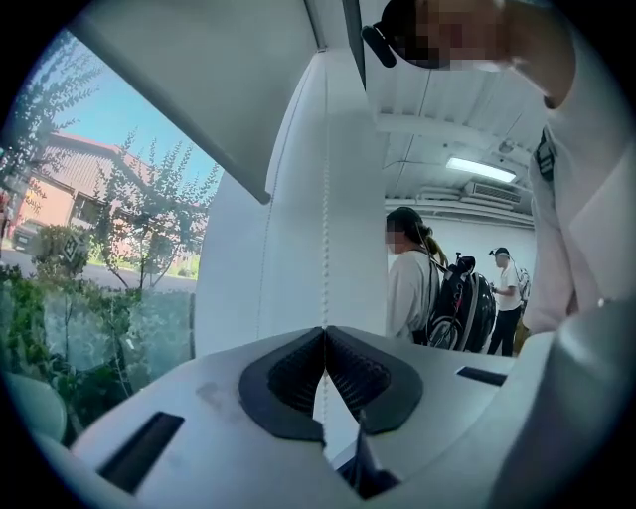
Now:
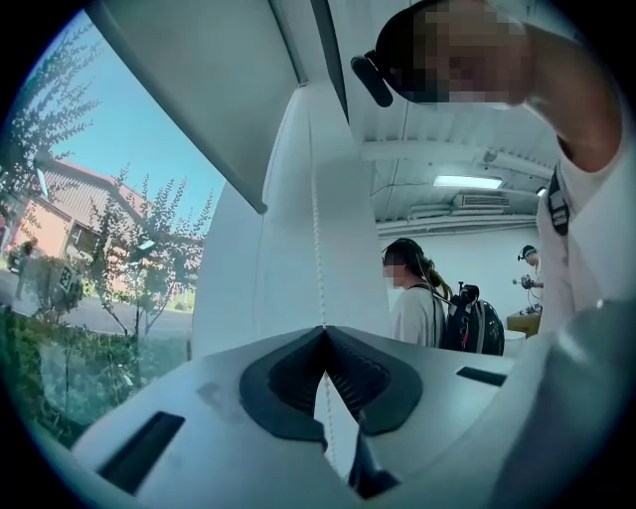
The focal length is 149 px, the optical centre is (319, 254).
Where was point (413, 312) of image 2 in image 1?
[411, 270]
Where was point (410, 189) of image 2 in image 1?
[422, 168]
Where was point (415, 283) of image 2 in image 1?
[414, 248]
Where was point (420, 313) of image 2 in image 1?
[417, 271]
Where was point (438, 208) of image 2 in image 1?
[448, 192]
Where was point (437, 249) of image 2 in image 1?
[442, 231]
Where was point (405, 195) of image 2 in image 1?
[417, 174]
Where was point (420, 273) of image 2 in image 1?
[419, 241]
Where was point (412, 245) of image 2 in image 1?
[413, 213]
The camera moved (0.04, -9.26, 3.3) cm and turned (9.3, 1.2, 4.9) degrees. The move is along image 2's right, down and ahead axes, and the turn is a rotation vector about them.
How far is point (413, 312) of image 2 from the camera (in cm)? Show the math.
In image 1: (411, 270)
Lens distortion: too large to triangulate
Depth ≈ 45.2 cm
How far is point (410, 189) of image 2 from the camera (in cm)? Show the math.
In image 1: (422, 168)
Lens distortion: too large to triangulate
Depth ≈ 181.0 cm
